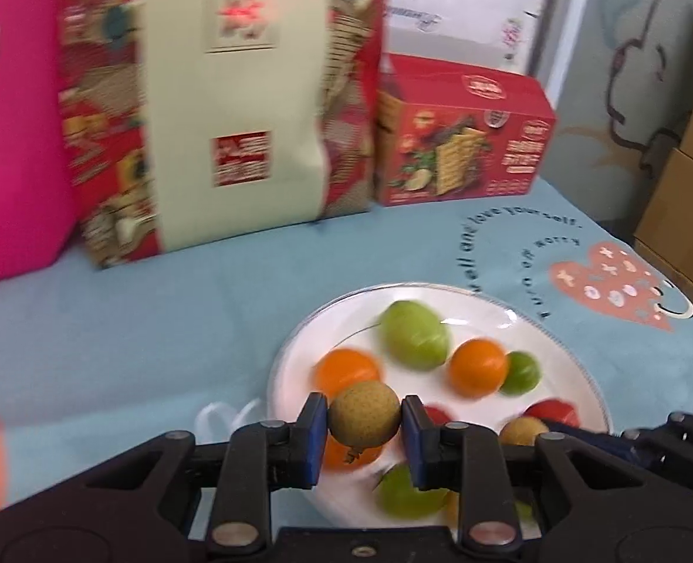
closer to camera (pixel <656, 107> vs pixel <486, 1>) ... Pixel <486, 1>.
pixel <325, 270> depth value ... 34 cm.
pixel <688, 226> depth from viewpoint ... 83 cm.
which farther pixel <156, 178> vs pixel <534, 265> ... Pixel <534, 265>.
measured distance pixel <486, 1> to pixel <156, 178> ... 49 cm.
